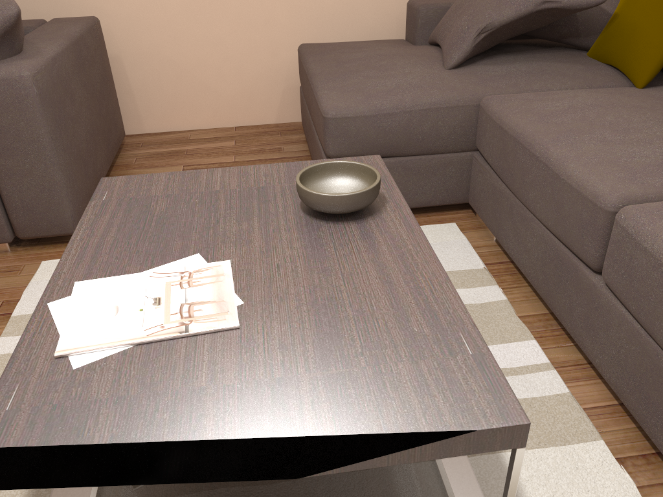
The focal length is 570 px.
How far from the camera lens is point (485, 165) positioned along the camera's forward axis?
2378 mm

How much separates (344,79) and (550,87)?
88 centimetres

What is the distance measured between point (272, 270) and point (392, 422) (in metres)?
0.49

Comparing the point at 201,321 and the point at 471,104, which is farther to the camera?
the point at 471,104

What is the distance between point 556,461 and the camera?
1.47m

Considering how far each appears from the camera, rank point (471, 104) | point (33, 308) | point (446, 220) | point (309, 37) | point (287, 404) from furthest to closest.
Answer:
point (309, 37) > point (446, 220) > point (471, 104) > point (33, 308) > point (287, 404)

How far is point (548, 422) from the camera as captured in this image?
1577 mm

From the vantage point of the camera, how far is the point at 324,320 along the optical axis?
3.63ft

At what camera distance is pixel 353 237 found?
1376mm

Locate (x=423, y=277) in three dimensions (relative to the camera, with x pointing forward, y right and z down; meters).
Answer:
(1.22, 0.20, 0.06)

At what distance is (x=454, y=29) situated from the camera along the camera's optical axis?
2683 mm

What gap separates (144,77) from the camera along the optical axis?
3553 mm

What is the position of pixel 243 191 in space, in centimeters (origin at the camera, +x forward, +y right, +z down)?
(162, -25, -16)

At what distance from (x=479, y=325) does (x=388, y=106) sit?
0.97 meters

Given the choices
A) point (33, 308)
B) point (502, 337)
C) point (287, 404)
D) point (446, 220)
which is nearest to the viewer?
point (287, 404)

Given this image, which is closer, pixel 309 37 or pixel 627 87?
pixel 627 87

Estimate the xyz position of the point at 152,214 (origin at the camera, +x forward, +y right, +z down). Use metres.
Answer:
(1.51, -0.47, -0.09)

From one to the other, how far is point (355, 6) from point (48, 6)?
178cm

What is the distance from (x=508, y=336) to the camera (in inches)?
74.4

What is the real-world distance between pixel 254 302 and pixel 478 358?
45cm

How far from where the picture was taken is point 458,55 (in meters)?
2.56

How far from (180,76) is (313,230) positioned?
2.57 meters

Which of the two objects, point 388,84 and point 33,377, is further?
point 388,84
